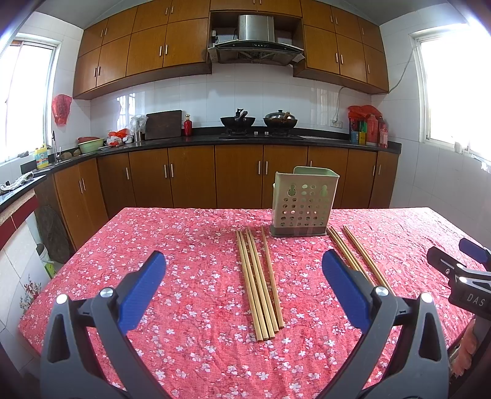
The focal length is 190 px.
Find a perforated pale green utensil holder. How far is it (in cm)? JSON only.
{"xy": [304, 194], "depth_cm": 37.1}
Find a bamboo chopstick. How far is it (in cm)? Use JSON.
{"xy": [256, 255], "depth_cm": 34.2}
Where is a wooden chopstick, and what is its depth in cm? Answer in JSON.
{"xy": [264, 241], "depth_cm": 38.5}
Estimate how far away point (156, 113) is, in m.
1.730
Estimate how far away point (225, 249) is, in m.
0.366
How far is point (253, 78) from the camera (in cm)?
173.3
